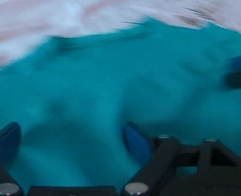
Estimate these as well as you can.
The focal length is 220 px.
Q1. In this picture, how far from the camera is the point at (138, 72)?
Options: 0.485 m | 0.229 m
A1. 0.229 m

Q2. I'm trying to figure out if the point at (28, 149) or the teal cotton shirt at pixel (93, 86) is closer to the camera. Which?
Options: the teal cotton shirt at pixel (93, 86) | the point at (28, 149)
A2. the point at (28, 149)

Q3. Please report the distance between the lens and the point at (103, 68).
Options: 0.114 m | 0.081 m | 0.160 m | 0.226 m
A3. 0.226 m

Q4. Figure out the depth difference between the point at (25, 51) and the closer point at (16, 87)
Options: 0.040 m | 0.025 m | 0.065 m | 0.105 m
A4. 0.040 m

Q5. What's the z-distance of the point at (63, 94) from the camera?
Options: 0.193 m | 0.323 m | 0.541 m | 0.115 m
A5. 0.193 m

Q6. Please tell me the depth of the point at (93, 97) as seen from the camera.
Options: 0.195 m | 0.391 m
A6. 0.195 m

